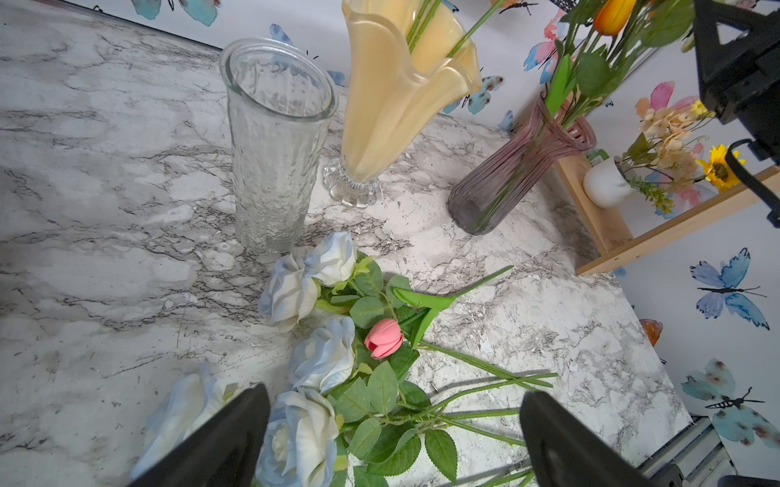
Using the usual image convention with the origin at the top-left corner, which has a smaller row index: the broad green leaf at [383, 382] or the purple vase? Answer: The purple vase.
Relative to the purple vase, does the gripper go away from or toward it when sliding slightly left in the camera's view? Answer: Away from.
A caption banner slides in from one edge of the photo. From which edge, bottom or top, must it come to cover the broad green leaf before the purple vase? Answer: Bottom.
